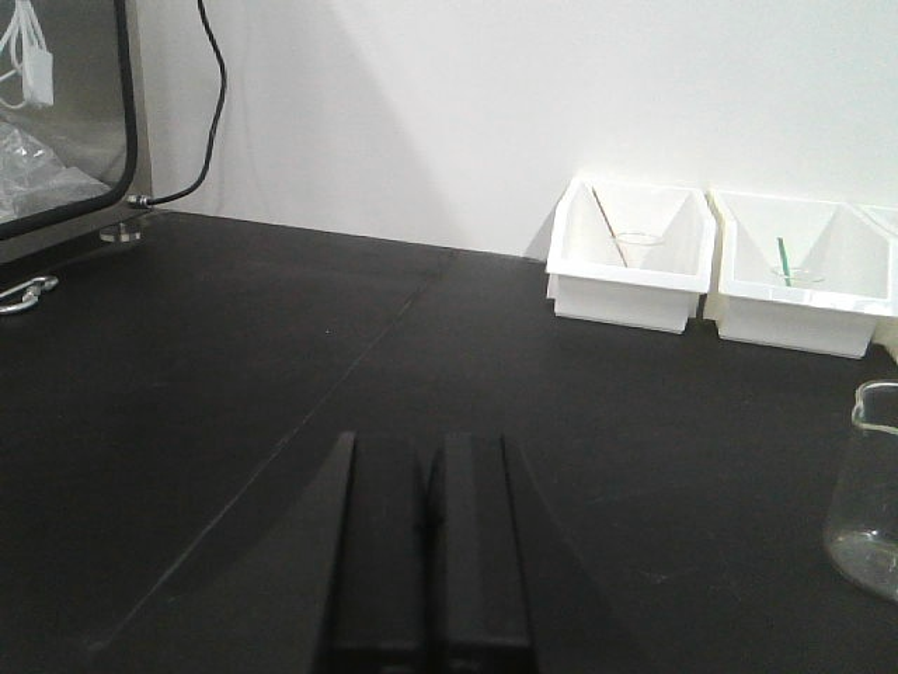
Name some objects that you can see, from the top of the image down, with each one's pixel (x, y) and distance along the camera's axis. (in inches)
- white power adapter: [30, 56], 28.4 in
- clear glass beaker: [633, 247], 34.3 in
- white plastic bin: [620, 253], 33.9 in
- white plastic bin: [800, 274], 32.7 in
- clear glass beaker: [799, 277], 32.7 in
- metal carabiner hook: [30, 291], 26.9 in
- clear glass beaker: [862, 525], 14.6 in

